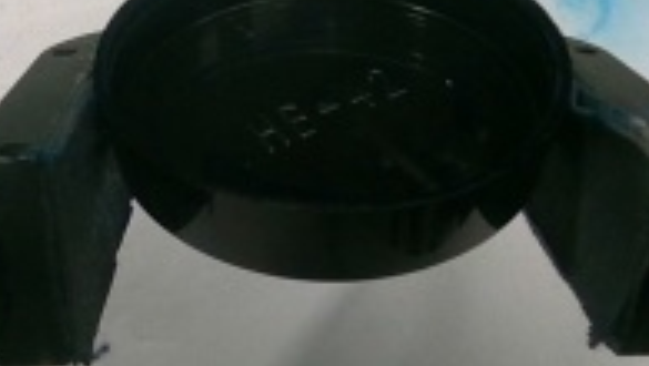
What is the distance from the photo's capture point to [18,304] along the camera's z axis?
7.9cm

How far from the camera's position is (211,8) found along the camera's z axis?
0.108 meters

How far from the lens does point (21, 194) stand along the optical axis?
7.3 centimetres

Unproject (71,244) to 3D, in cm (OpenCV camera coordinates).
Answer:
(-2.8, 0.7, 8.0)

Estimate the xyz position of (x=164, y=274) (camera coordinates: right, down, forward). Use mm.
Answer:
(-32, 18, 145)

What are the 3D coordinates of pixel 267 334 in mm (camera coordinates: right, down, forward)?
(-11, 29, 139)

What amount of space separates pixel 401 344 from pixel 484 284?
0.066ft

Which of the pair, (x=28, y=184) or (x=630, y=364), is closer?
(x=28, y=184)

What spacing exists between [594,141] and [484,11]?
2.8cm

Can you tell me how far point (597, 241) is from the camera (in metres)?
0.090

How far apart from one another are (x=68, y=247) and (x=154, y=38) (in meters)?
0.038

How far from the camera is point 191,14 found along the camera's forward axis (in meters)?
0.106

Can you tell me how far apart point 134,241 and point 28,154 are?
0.255 feet

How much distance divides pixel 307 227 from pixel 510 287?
3.03 inches

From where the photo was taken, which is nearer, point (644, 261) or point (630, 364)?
point (644, 261)

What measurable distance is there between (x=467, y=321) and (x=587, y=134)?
60mm

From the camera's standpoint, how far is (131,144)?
0.273 ft

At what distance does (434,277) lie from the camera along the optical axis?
0.472ft

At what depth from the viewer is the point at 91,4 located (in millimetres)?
180

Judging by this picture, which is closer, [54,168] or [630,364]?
[54,168]

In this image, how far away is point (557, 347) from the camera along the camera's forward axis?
0.449 feet
